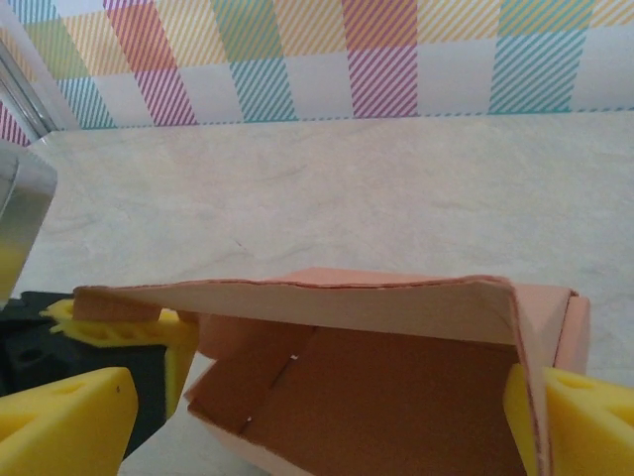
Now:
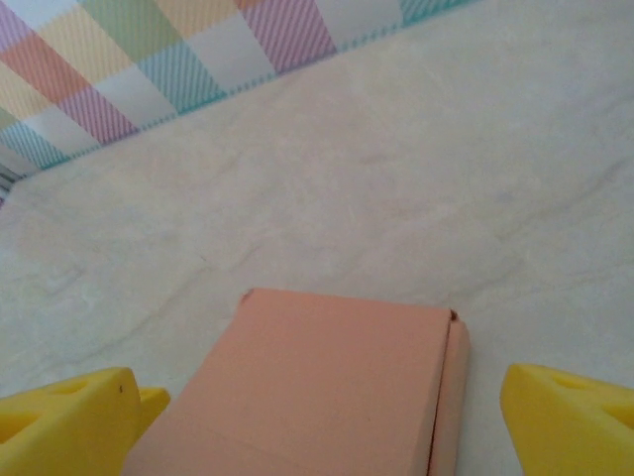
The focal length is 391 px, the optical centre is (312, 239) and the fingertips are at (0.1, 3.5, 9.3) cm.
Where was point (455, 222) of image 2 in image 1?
[534, 279]
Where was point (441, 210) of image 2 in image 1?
[518, 265]
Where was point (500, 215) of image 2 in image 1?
[585, 286]
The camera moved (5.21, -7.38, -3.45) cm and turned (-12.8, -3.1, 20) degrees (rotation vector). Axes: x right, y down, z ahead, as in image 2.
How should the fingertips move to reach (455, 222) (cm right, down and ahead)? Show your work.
In image 1: (534, 279)
Lens distortion: small
Corrected for the turn = (534, 279) rotated by (12.8, 3.1, -20) degrees = (553, 106)
Shift in y = 106 − 222 = -116 px
Pixels from centre = 106 − 239 = -133 px
Depth = (focal length × move down − pixels from centre × move ahead) / shift = (391 × (-7.38) − (-133) × (-3.45)) / (-116) = (-2885.58 − 458.85) / (-116) = -3344.43 / (-116) = 28.8 cm
Right of the camera = (x − centre x) × depth / focal length = (455 − 312) × 28.8 / 391 = 10.5 cm
Down from the camera = (y − centre y) × depth / focal length = (222 − 239) × 28.8 / 391 = -1.3 cm
Offset = (right, down, depth) − fingertips = (10.5, -1.3, 28.8) − (0.1, 3.5, 9.3) = (10.4, -4.8, 19.5) cm
Would the fingertips close on that exact spot? no
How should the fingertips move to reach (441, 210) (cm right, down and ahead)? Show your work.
In image 1: (518, 265)
Lens distortion: small
Corrected for the turn = (518, 265) rotated by (12.8, 3.1, -20) degrees = (533, 97)
Shift in y = 97 − 210 = -113 px
Pixels from centre = 97 − 239 = -142 px
Depth = (focal length × move down − pixels from centre × move ahead) / shift = (391 × (-7.38) − (-142) × (-3.45)) / (-113) = (-2885.58 − 489.9) / (-113) = -3375.48 / (-113) = 29.9 cm
Right of the camera = (x − centre x) × depth / focal length = (441 − 312) × 29.9 / 391 = 9.9 cm
Down from the camera = (y − centre y) × depth / focal length = (210 − 239) × 29.9 / 391 = -2.2 cm
Offset = (right, down, depth) − fingertips = (9.9, -2.2, 29.9) − (0.1, 3.5, 9.3) = (9.8, -5.7, 20.6) cm
Would the fingertips close on that exact spot? no
